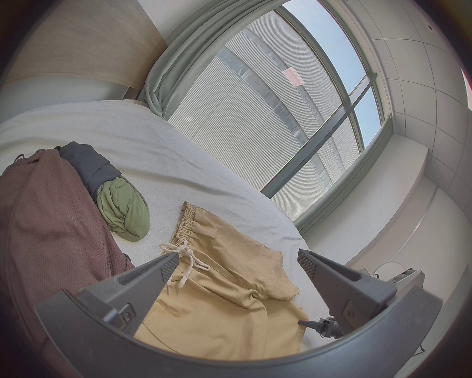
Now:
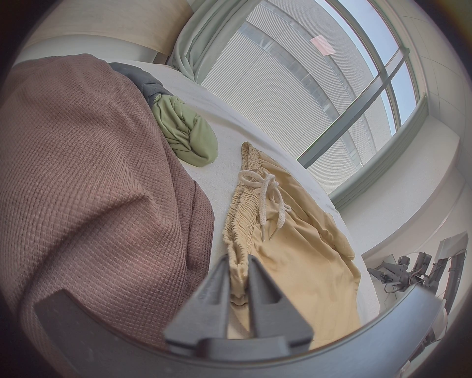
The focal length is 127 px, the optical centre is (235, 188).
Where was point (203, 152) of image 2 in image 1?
[135, 232]
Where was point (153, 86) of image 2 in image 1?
[98, 177]
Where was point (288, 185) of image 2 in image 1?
[212, 247]
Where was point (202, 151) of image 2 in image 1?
[134, 232]
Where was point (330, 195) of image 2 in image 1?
[299, 218]
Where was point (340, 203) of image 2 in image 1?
[308, 227]
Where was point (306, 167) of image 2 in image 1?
[272, 195]
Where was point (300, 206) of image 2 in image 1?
[222, 265]
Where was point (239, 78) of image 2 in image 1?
[206, 115]
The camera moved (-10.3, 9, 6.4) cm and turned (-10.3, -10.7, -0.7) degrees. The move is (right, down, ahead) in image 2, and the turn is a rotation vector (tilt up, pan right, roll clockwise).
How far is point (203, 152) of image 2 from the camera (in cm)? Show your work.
In image 1: (135, 232)
Lens distortion: too large to triangulate
Estimated depth ≈ 16.6 cm
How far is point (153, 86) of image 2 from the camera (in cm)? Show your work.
In image 1: (98, 177)
Lens distortion: too large to triangulate
Estimated depth ≈ 12.9 cm
